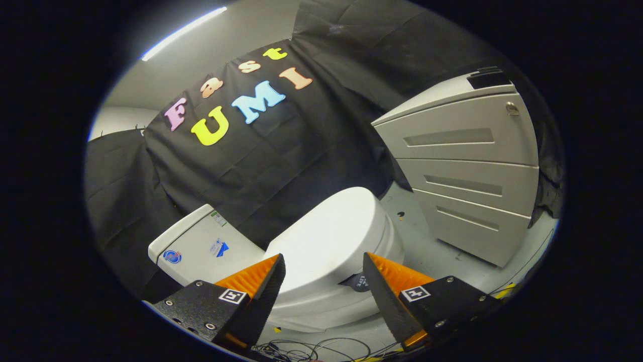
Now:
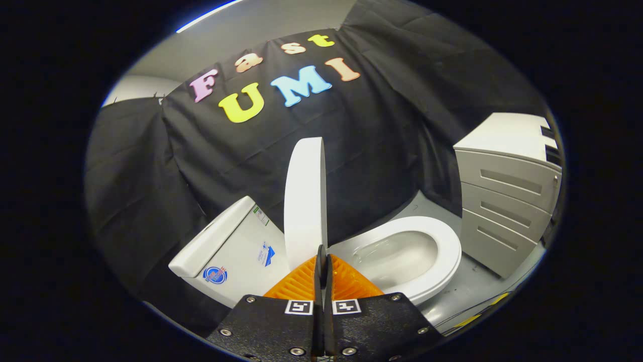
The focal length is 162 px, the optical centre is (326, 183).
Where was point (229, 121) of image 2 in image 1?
[201, 145]
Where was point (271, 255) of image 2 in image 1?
[224, 249]
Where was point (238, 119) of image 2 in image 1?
[209, 142]
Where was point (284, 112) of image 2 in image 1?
[246, 129]
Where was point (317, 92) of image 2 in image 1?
[273, 105]
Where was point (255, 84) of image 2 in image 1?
[219, 107]
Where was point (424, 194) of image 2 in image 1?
[398, 184]
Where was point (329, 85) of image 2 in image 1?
[283, 96]
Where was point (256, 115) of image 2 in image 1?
[223, 136]
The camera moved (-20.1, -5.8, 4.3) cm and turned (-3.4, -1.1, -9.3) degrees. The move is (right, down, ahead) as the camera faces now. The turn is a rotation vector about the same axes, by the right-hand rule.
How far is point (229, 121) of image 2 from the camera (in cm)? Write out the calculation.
Same point in image 1: (201, 145)
Lens distortion: too large to triangulate
Depth ≈ 87.6 cm
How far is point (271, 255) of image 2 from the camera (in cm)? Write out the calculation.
Same point in image 1: (224, 249)
Lens distortion: too large to triangulate
Depth ≈ 38.4 cm
